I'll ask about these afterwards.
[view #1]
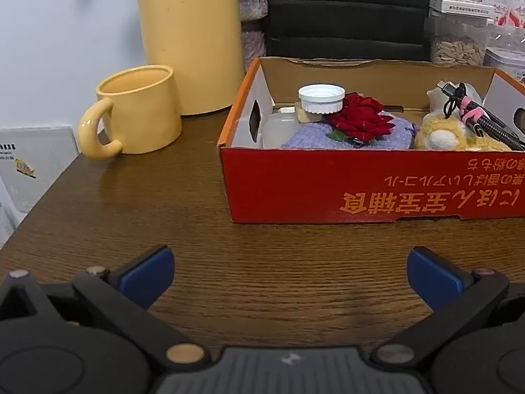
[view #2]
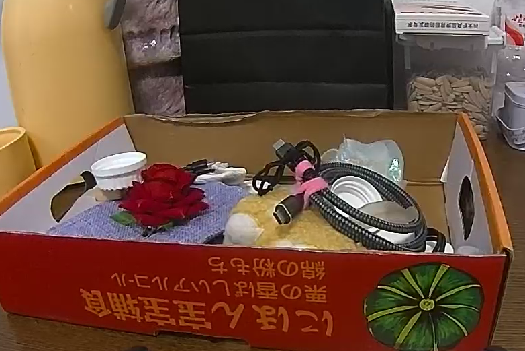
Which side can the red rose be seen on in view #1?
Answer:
right
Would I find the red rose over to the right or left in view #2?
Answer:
left
